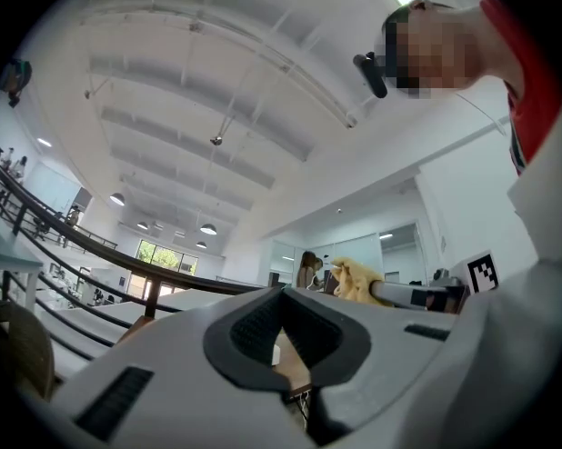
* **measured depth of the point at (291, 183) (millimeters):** 3315
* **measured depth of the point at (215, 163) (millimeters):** 3282
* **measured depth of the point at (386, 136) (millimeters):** 1474
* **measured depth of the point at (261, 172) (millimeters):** 3841
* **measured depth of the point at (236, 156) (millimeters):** 3342
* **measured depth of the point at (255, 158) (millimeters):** 3361
